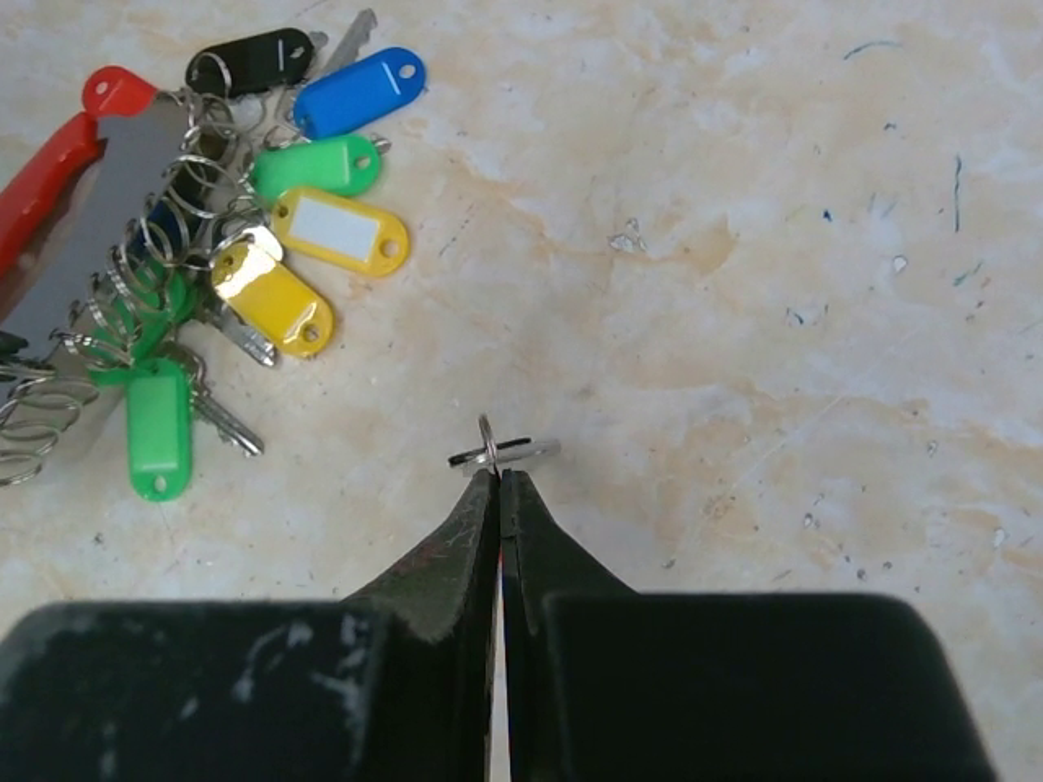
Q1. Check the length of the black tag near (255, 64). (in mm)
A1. ~49 millimetres

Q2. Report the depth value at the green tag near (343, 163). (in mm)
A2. ~218 millimetres

